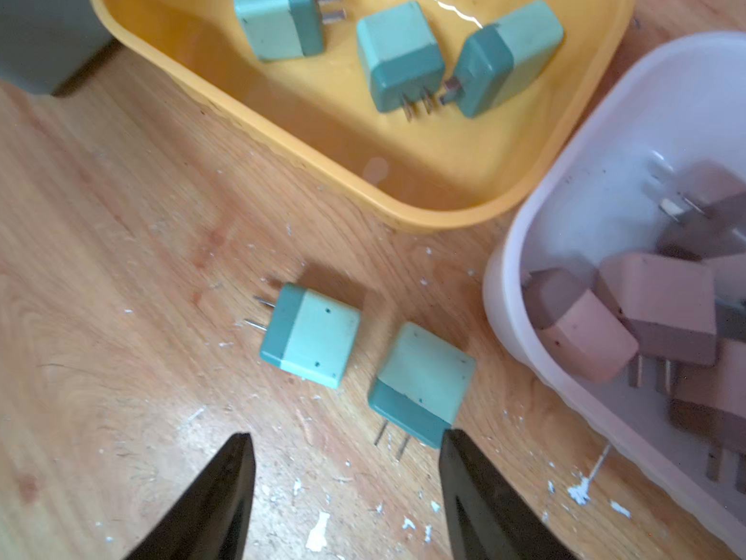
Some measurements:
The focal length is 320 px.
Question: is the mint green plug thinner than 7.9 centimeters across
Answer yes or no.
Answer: yes

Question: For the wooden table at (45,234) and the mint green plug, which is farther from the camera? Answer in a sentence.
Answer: In terms of distance to the camera, between the wooden table and the mint green plug the larger belongs to the wooden table.

